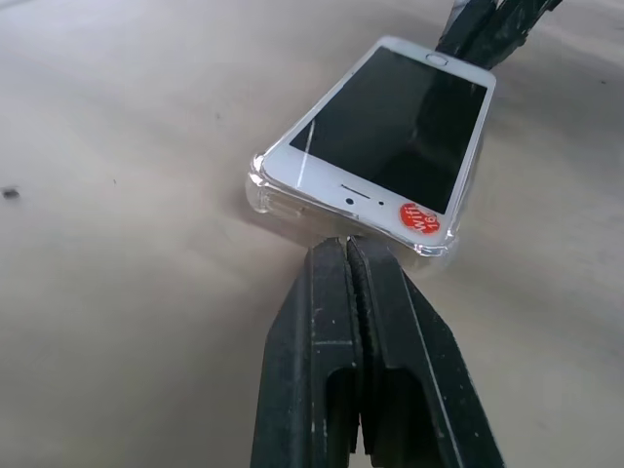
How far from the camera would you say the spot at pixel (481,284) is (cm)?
11.4 centimetres
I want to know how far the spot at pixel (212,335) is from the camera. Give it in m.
0.090 metres
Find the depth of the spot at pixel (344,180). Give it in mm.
118 millimetres
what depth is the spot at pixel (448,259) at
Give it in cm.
11.8 centimetres
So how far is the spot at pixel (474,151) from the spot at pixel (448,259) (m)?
0.047 metres
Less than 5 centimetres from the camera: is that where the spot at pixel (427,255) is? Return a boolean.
false
